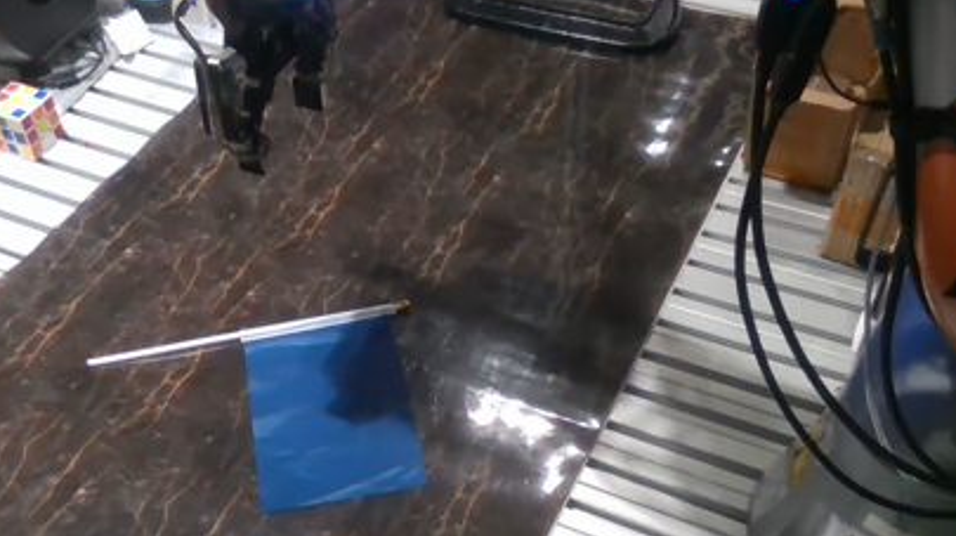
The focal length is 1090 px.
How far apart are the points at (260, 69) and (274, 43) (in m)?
0.020
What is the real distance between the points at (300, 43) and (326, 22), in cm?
4.2
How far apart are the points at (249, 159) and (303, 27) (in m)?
0.100
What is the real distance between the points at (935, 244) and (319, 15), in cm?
48.1
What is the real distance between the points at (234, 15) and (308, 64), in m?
0.117
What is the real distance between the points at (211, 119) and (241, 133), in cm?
2.4
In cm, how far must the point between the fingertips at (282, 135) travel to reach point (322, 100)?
4.5
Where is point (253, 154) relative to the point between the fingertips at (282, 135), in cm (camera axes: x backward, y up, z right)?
4.4, -2.3, -1.5
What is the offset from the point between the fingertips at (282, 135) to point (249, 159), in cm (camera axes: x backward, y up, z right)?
4.4, -2.6, -1.8
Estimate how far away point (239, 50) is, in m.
0.725
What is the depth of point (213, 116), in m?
0.748
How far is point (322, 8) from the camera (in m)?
0.797
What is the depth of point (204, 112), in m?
0.737
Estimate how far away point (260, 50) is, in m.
0.739
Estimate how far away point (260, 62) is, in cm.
74.4
